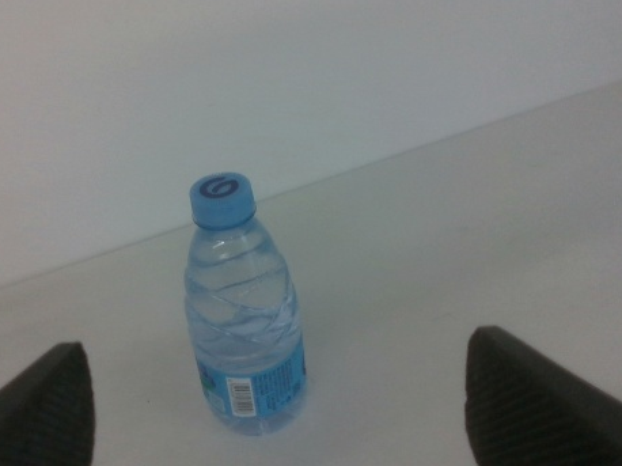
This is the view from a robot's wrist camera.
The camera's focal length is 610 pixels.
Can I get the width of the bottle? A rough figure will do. 6 centimeters
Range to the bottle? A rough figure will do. 32 centimeters
